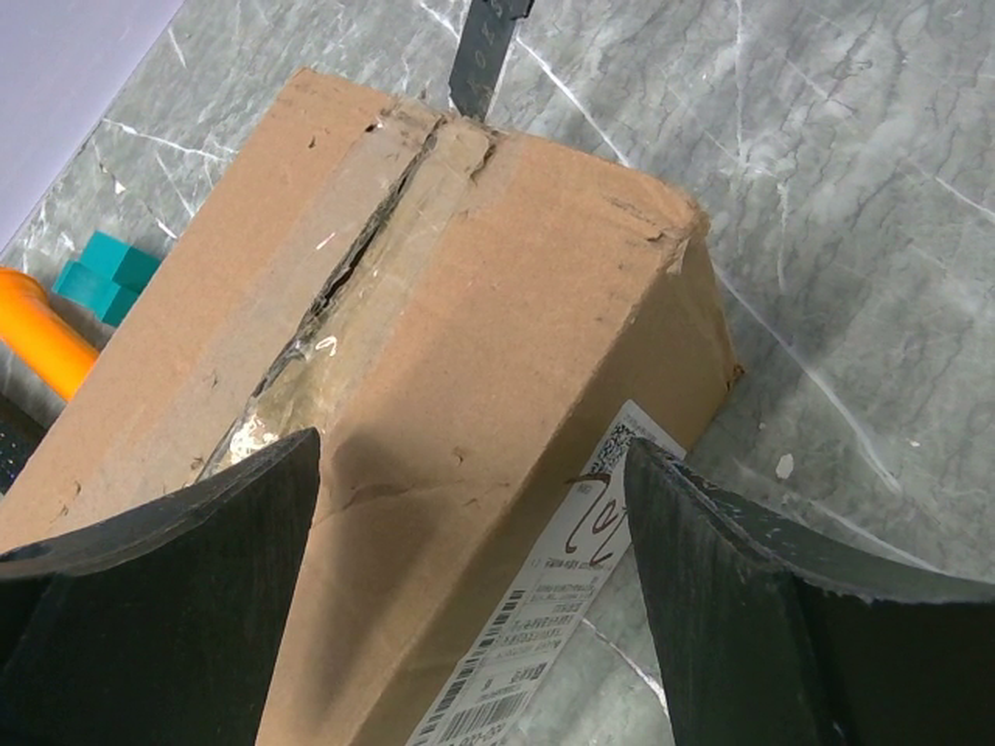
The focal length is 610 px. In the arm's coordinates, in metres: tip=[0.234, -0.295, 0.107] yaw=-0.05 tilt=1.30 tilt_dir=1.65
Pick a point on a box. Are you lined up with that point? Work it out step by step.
Box: pixel (478, 303)
Going straight down, the gripper lands at: (471, 449)
Gap right in the image ≈ 0.007 m
Gap up in the image ≈ 0.032 m
Image right, in the arm's axes = (cos(yaw), sin(yaw)) = (cos(-0.05), sin(-0.05)) = (0.999, -0.050)
Image up, in the arm's axes = (-sin(yaw), cos(yaw)) = (0.050, 0.999)
Move = gap right × image right + gap up × image up = 0.007 × (0.999, -0.050) + 0.032 × (0.050, 0.999) = (0.009, 0.032) m
New position = tip + move = (0.234, -0.295) + (0.009, 0.032) = (0.243, -0.263) m
Distance to move = √(0.009² + 0.032²) = 0.033 m
Lined up (within 0.02 m)? 0.033 ≥ 0.02, so no
